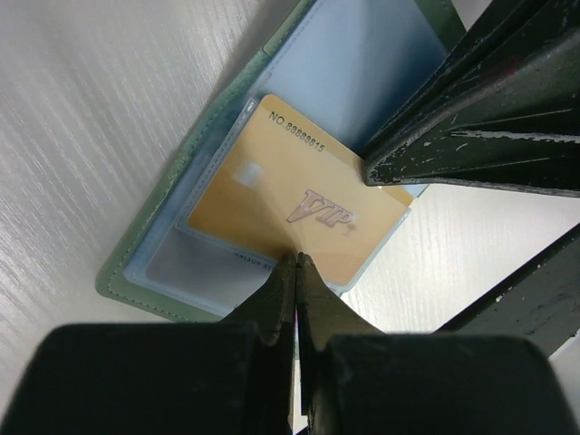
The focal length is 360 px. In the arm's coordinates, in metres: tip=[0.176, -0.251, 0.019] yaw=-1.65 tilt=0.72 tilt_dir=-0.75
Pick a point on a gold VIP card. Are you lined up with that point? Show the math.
Gold VIP card: at (291, 217)
Going straight down, the gripper lands at: (286, 255)
Offset right in the image ≈ -0.003 m
Offset up in the image ≈ 0.021 m
Image right, in the arm's axes = (cos(yaw), sin(yaw)) = (cos(-1.65), sin(-1.65)) = (-0.079, -0.997)
Image up, in the arm's axes = (-sin(yaw), cos(yaw)) = (0.997, -0.079)
Move = offset right * image right + offset up * image up = -0.003 * (-0.079, -0.997) + 0.021 * (0.997, -0.079) = (0.021, 0.001) m
New position = tip + move = (0.176, -0.251) + (0.021, 0.001) = (0.197, -0.250) m
Distance to move = sqrt(0.021^2 + 0.001^2) = 0.021 m
Lined up (within 0.02 m)? 0.021 >= 0.02, so no
